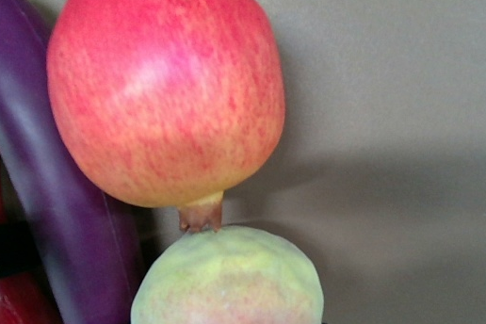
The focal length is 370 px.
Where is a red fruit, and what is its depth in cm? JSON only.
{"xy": [164, 90], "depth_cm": 8.9}
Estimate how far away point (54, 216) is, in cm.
13.2
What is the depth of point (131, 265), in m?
0.15
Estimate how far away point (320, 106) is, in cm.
15.5
